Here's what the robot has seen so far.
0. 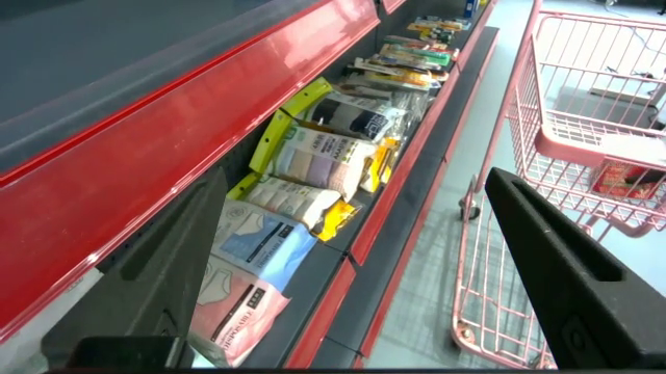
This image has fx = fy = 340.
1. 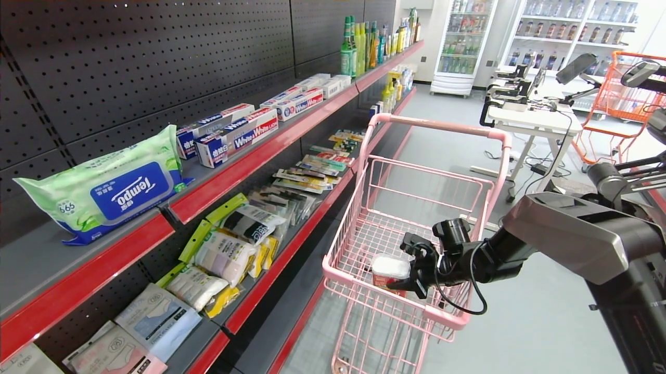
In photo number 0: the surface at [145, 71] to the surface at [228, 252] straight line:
438 millimetres.
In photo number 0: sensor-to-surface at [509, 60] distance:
2348 millimetres.
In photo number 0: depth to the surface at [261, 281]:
517 millimetres.
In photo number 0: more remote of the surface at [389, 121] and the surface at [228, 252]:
The surface at [389, 121].
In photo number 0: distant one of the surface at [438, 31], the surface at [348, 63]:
The surface at [438, 31].
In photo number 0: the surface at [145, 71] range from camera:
153 millimetres.
